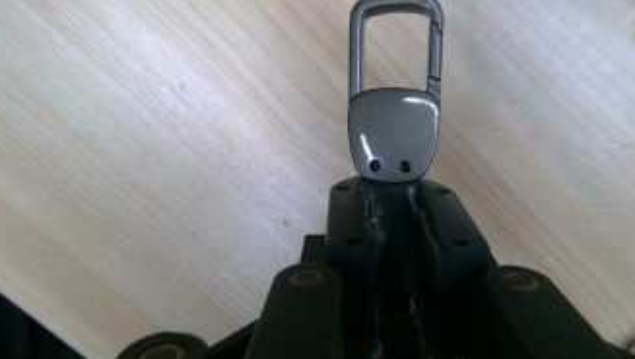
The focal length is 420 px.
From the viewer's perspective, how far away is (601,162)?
0.426 feet

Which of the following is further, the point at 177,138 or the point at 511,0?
the point at 177,138

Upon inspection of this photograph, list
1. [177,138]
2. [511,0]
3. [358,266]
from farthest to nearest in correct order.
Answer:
[177,138] > [511,0] > [358,266]

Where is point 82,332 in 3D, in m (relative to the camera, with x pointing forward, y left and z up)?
(0.163, 0.088, -0.058)

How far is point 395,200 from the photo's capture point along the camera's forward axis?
0.301 feet

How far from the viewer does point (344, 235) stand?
0.080m

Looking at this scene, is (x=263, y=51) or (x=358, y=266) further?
(x=263, y=51)

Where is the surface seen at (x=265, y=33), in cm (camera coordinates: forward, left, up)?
(13.6, 1.6, 4.5)

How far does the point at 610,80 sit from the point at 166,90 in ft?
0.464

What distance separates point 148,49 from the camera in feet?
0.463

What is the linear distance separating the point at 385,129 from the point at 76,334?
0.148 metres

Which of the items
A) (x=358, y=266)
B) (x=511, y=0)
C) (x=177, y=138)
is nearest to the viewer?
(x=358, y=266)

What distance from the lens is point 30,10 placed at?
0.472 ft

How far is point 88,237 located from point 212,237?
0.045m

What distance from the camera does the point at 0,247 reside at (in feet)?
0.526

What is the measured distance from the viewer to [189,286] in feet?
0.507

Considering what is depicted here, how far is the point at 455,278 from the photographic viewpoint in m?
0.074

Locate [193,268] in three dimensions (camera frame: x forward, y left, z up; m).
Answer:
(0.153, 0.044, -0.032)

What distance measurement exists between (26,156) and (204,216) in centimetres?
6.4

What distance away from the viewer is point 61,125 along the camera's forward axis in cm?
15.0

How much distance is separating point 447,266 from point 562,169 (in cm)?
8.3

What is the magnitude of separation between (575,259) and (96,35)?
0.175m

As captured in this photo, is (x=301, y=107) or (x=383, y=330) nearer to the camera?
(x=383, y=330)
